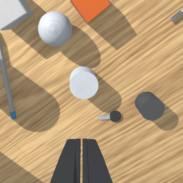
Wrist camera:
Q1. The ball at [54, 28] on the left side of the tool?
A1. Yes

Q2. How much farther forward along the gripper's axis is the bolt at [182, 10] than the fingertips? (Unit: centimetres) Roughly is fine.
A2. About 19 cm

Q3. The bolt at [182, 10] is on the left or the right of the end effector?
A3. Right

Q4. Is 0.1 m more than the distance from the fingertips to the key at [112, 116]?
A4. No

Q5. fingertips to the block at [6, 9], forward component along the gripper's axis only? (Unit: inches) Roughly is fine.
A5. About 6 in

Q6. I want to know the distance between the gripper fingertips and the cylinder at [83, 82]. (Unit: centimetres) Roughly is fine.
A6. About 16 cm

